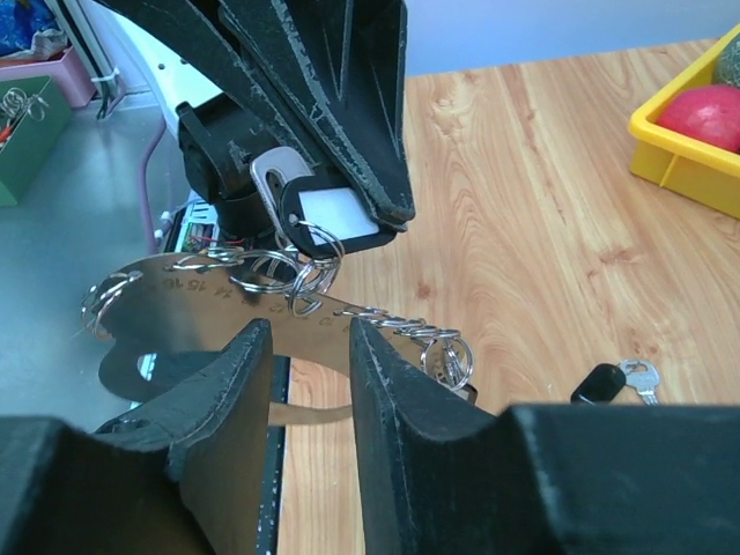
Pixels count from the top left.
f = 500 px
- remaining gripper advance to the key at [639, 369] (cm): 9.7
- the key at [639, 369] lateral side vs the fingertips: right
